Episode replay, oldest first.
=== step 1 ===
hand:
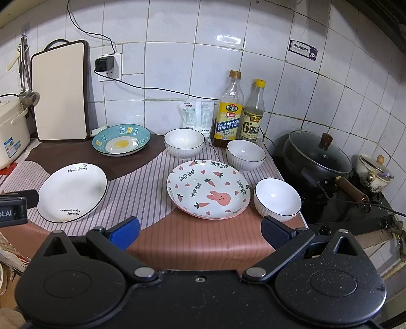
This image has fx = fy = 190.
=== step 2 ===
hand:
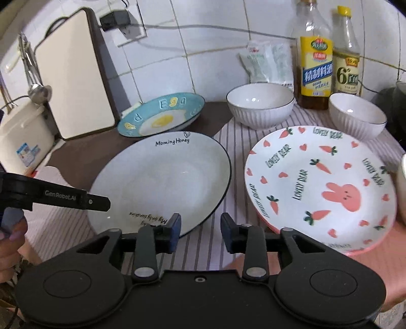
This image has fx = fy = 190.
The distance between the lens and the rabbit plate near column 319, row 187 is 200 mm.
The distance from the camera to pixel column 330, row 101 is 248 mm.
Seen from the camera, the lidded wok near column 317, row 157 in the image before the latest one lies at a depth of 480 mm.
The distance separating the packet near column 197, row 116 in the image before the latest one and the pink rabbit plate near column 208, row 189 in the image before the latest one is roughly 270 mm.
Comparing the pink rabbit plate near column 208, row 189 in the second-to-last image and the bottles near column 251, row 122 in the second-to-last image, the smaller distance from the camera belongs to the pink rabbit plate.
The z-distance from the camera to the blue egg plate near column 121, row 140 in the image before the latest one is 607 mm.
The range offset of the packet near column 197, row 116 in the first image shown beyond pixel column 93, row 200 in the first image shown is 213 mm.
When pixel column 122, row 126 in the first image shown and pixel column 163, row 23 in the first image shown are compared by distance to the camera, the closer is pixel column 163, row 23 in the first image shown.
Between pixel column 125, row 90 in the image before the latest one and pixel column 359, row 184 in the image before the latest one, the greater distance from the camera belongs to pixel column 359, row 184 in the image before the latest one.
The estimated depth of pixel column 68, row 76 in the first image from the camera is 461 mm.
